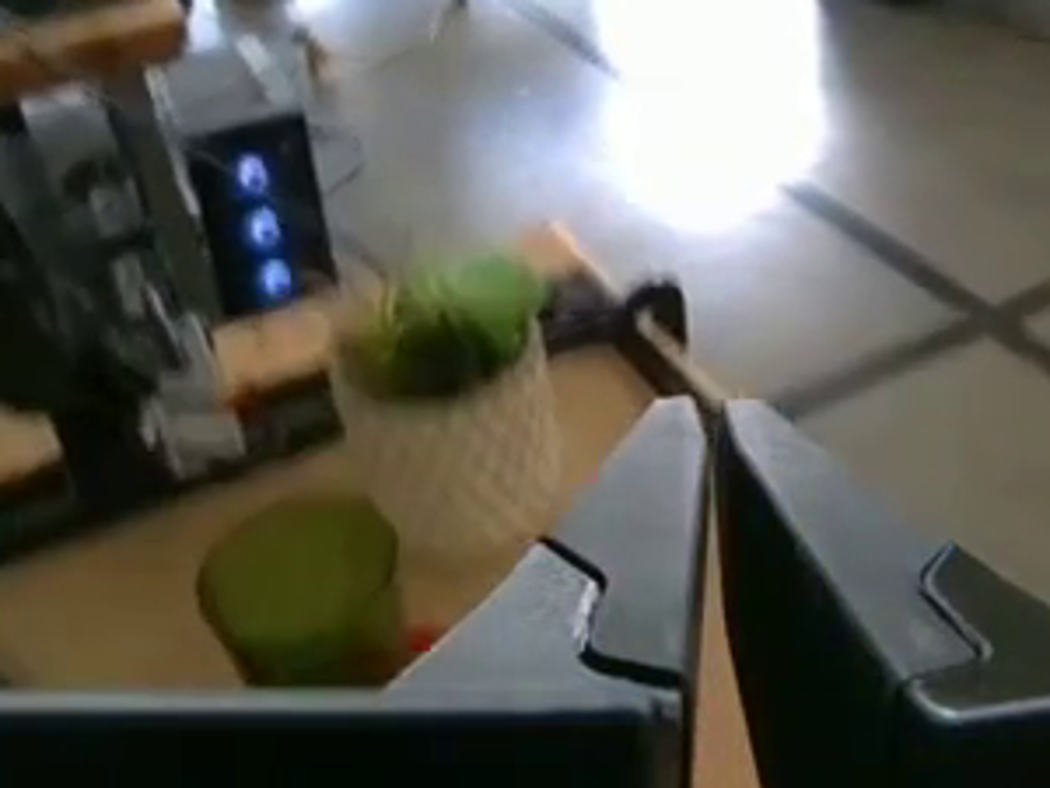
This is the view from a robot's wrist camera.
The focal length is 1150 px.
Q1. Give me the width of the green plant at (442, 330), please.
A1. Just about 7.6 centimeters.

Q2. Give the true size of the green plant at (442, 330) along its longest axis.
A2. About 13.0 centimeters.

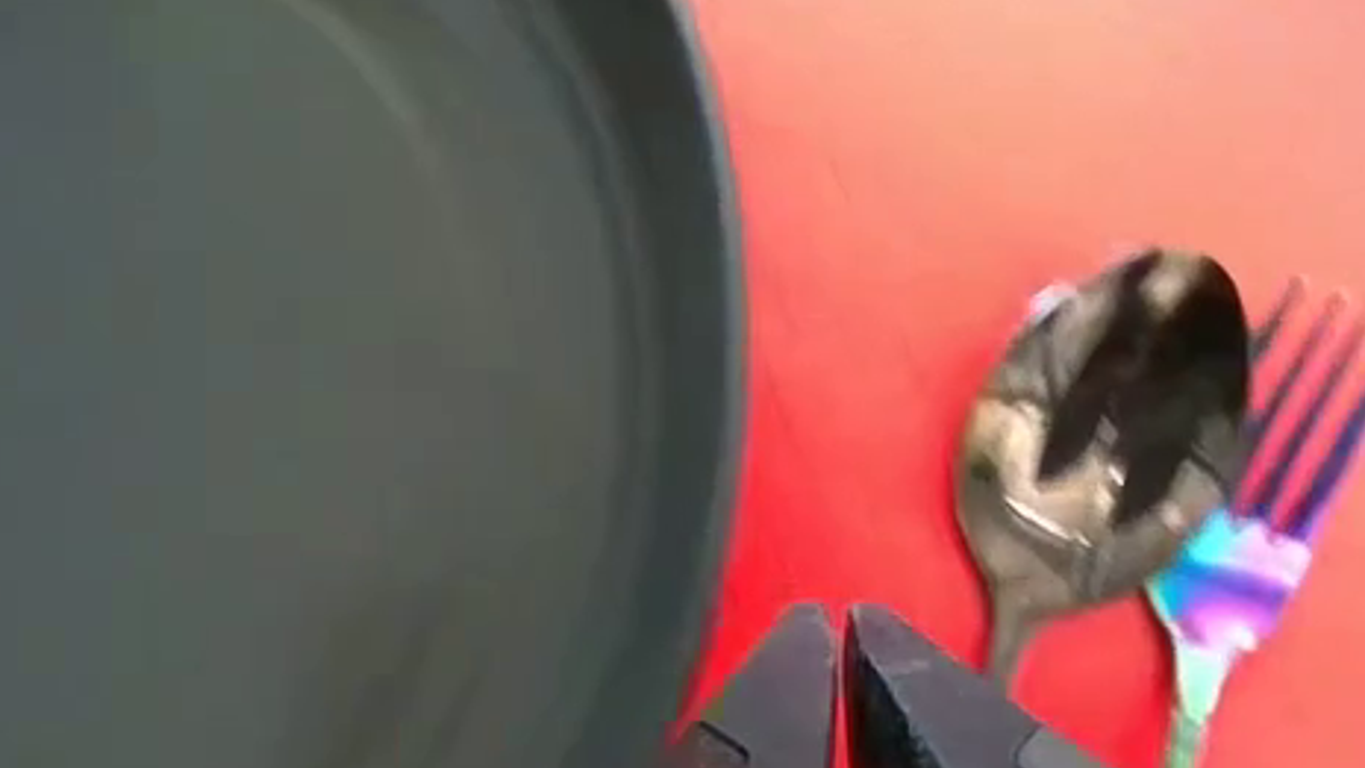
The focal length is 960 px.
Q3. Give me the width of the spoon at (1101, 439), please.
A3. Just about 3.8 centimeters.

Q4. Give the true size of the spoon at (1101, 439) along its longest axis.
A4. About 6.1 centimeters.

